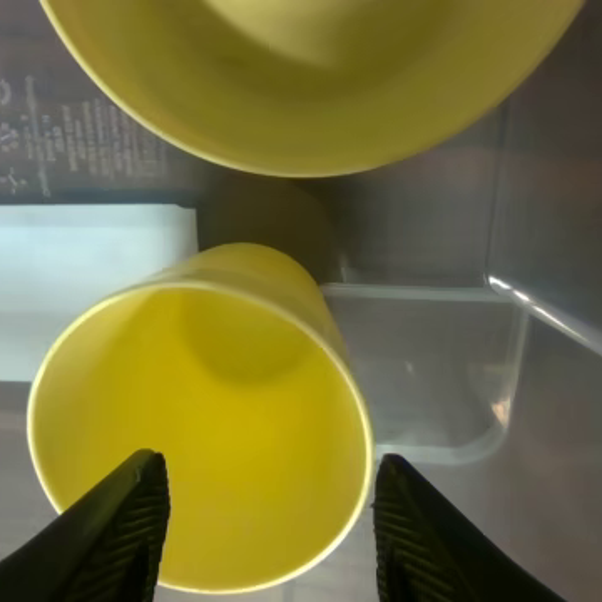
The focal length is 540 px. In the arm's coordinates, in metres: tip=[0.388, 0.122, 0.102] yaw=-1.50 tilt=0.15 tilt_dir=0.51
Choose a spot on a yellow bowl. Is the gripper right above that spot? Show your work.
Yellow bowl: at (300, 89)
Going straight down, the gripper lands at: (285, 312)
Gap right in the image ≈ 0.004 m
Gap up in the image ≈ 0.075 m
Image right, in the arm's axes = (cos(yaw), sin(yaw)) = (cos(-1.50), sin(-1.50)) = (0.071, -0.997)
Image up, in the arm's axes = (-sin(yaw), cos(yaw)) = (0.997, 0.071)
Move = gap right · image right + gap up · image up = 0.004 · (0.071, -0.997) + 0.075 · (0.997, 0.071) = (0.075, 0.001) m
New position = tip + move = (0.388, 0.122) + (0.075, 0.001) = (0.463, 0.123) m
Distance to move = √(0.075² + 0.001²) = 0.075 m
Lined up (within 0.02 m)? 0.075 ≥ 0.02, so no
